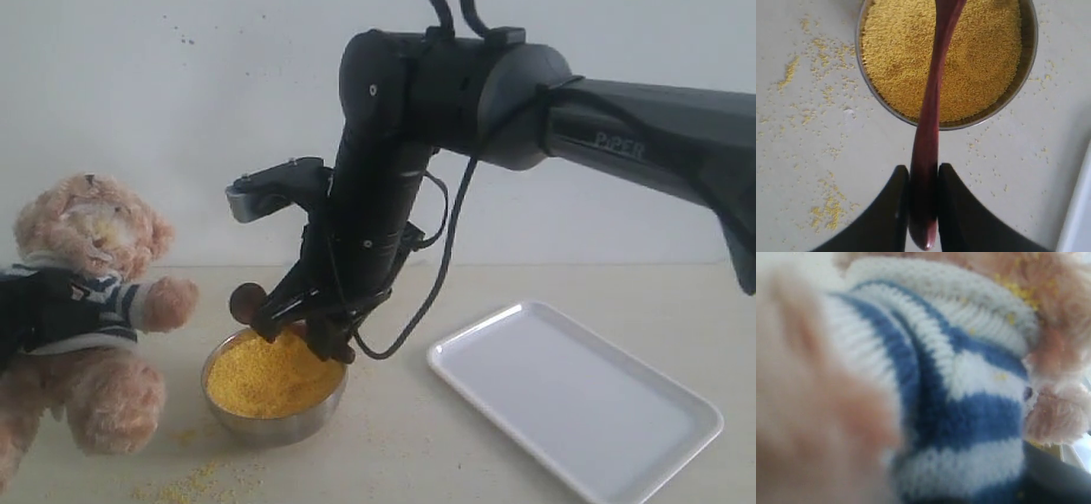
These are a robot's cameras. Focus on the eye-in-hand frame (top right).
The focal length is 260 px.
> Quick one: depth of the wooden spoon at (x=924, y=199)?
105 mm.
> what is distance between the spot at pixel (x=1034, y=170) and the wooden spoon at (x=924, y=199)
195 mm.
> How far is the spot at pixel (x=988, y=170) from me, looking through this camera?
265 mm.
> What's the range from the camera to the spot at pixel (x=836, y=113)?
272 mm.
